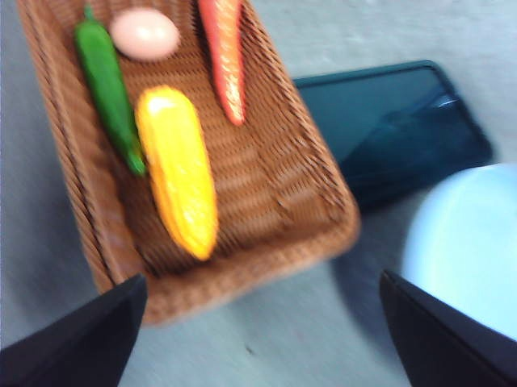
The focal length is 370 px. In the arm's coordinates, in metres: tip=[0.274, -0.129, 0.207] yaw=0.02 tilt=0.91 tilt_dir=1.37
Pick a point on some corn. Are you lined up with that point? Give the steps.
Corn: at (178, 169)
Spot straight below the gripper: (199, 351)
Offset right in the image ≈ -0.034 m
Offset up in the image ≈ 0.118 m
Image right, in the arm's axes = (cos(yaw), sin(yaw)) = (cos(0.02), sin(0.02)) = (1.000, 0.020)
Image up, in the arm's axes = (-sin(yaw), cos(yaw)) = (-0.020, 1.000)
Move = offset right · image right + offset up · image up = -0.034 · (1.000, 0.020) + 0.118 · (-0.020, 1.000) = (-0.036, 0.117) m
New position = tip + move = (0.274, -0.129) + (-0.036, 0.117) = (0.238, -0.012) m
Length of the move = √((-0.036)² + 0.117²) = 0.122 m
Lined up (within 0.02 m)? 0.122 ≥ 0.02, so no
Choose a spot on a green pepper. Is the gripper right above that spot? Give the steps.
Green pepper: at (109, 89)
Spot straight below the gripper: (199, 351)
Offset right in the image ≈ -0.097 m
Offset up in the image ≈ 0.192 m
Image right, in the arm's axes = (cos(yaw), sin(yaw)) = (cos(0.02), sin(0.02)) = (1.000, 0.020)
Image up, in the arm's axes = (-sin(yaw), cos(yaw)) = (-0.020, 1.000)
Move = offset right · image right + offset up · image up = -0.097 · (1.000, 0.020) + 0.192 · (-0.020, 1.000) = (-0.101, 0.190) m
New position = tip + move = (0.274, -0.129) + (-0.101, 0.190) = (0.173, 0.061) m
Length of the move = √((-0.101)² + 0.190²) = 0.215 m
Lined up (within 0.02 m)? 0.215 ≥ 0.02, so no
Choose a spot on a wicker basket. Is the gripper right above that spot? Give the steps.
Wicker basket: at (319, 202)
Spot straight below the gripper: (199, 351)
Offset right in the image ≈ 0.085 m
Offset up in the image ≈ 0.112 m
Image right, in the arm's axes = (cos(yaw), sin(yaw)) = (cos(0.02), sin(0.02)) = (1.000, 0.020)
Image up, in the arm's axes = (-sin(yaw), cos(yaw)) = (-0.020, 1.000)
Move = offset right · image right + offset up · image up = 0.085 · (1.000, 0.020) + 0.112 · (-0.020, 1.000) = (0.083, 0.114) m
New position = tip + move = (0.274, -0.129) + (0.083, 0.114) = (0.357, -0.015) m
Length of the move = √(0.083² + 0.114²) = 0.141 m
Lined up (within 0.02 m)? 0.141 ≥ 0.02, so no
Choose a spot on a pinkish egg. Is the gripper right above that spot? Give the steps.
Pinkish egg: at (146, 34)
Spot straight below the gripper: (199, 351)
Offset right in the image ≈ -0.078 m
Offset up in the image ≈ 0.259 m
Image right, in the arm's axes = (cos(yaw), sin(yaw)) = (cos(0.02), sin(0.02)) = (1.000, 0.020)
Image up, in the arm's axes = (-sin(yaw), cos(yaw)) = (-0.020, 1.000)
Move = offset right · image right + offset up · image up = -0.078 · (1.000, 0.020) + 0.259 · (-0.020, 1.000) = (-0.083, 0.257) m
New position = tip + move = (0.274, -0.129) + (-0.083, 0.257) = (0.191, 0.128) m
Length of the move = √((-0.083)² + 0.257²) = 0.270 m
Lined up (within 0.02 m)? 0.270 ≥ 0.02, so no
